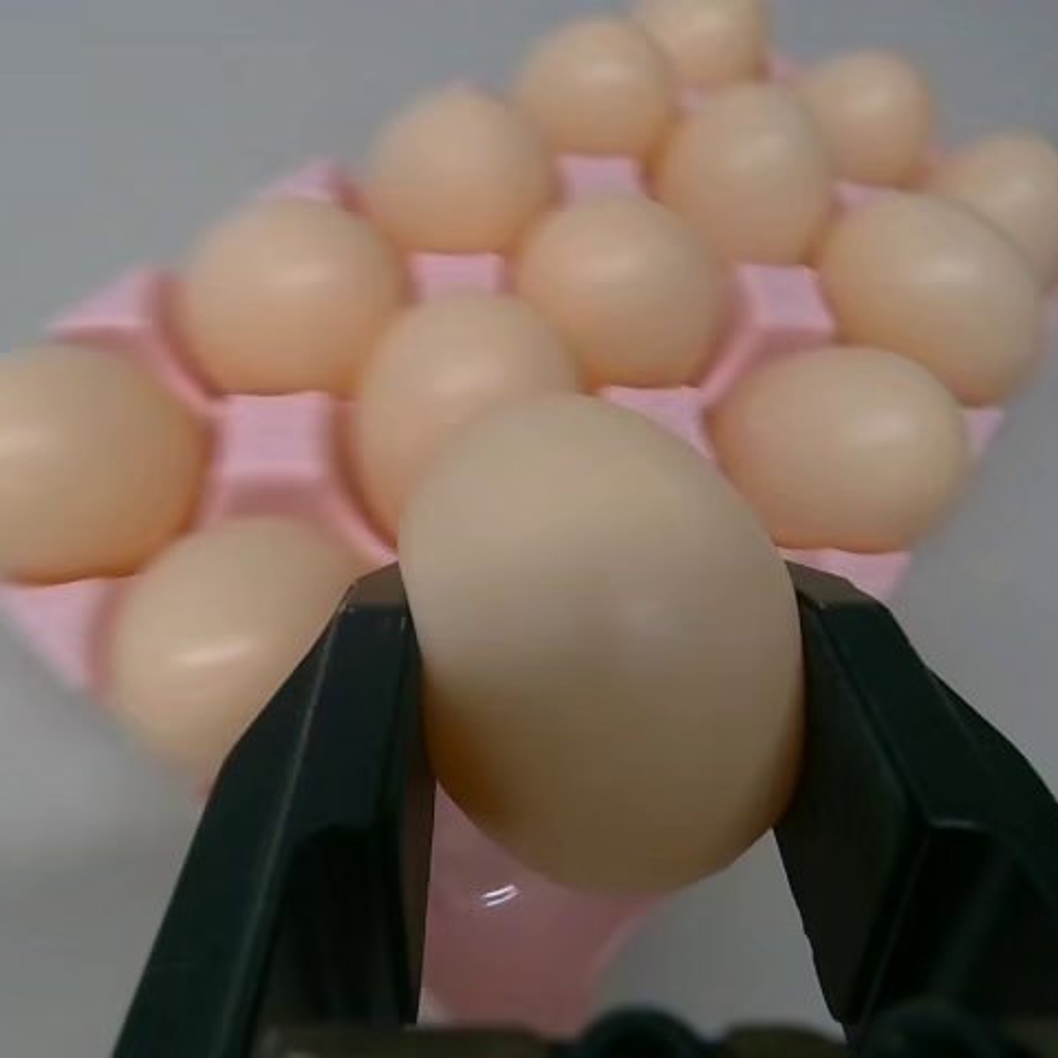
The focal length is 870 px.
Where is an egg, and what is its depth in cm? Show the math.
Location: (56, 457)
Edges: (60, 347), (60, 580)
Span in the image = 580 - 347 = 233 px
Actual span: about 3.5 cm
Depth = focal length * actual span / span in the image = 870 * 3.5 / 233 = 13.1 cm
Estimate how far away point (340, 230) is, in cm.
14.6
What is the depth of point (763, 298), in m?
0.165
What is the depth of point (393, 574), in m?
0.095
